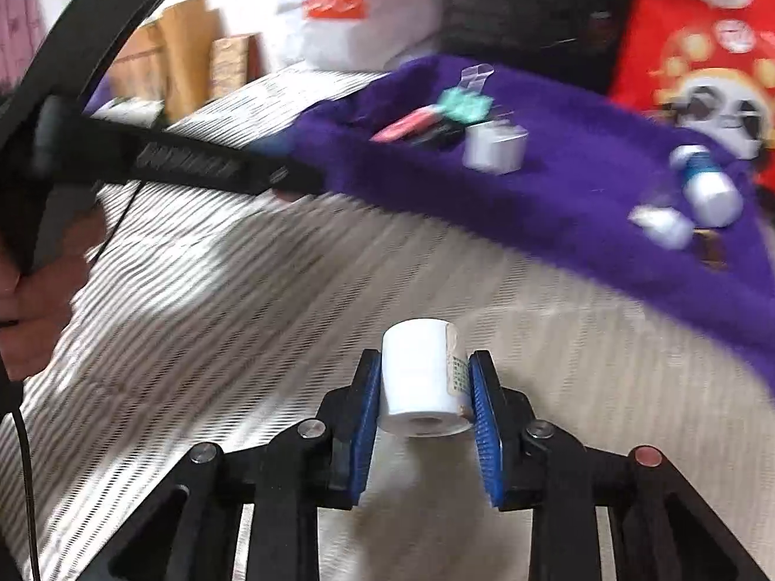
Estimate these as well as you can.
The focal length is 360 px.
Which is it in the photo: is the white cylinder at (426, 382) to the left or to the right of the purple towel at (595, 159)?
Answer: left
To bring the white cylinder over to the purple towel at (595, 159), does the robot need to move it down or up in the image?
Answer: up
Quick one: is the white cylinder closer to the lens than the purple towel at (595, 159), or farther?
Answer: closer
